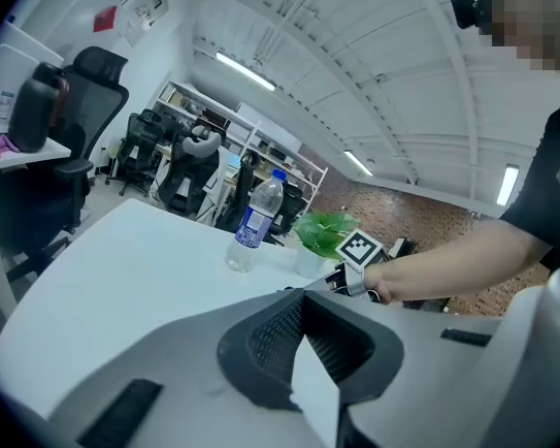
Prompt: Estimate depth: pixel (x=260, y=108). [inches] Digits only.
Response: 135

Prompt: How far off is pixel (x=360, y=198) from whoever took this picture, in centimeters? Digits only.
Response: 455

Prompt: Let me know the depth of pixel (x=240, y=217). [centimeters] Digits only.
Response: 140

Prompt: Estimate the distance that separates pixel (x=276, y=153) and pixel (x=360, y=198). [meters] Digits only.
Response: 2.99

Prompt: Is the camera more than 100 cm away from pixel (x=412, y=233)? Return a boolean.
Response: true

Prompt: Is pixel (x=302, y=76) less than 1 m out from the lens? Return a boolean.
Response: false

